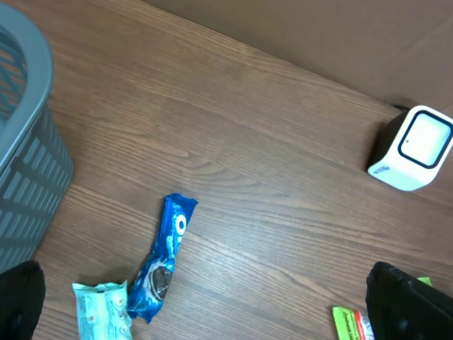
How big a vertical shift, in the gripper's own frame, aims the gripper at the blue packet at <150, 286> (millimeters)?
Looks like 262mm down.
How big a vertical shift, in the gripper's own frame, aims the gripper at the teal packet at <102, 315> (millimeters)?
Looks like 282mm down.
Let me know the depth of the blue packet at <150, 286>. I need it in millimeters.
429mm from the camera.
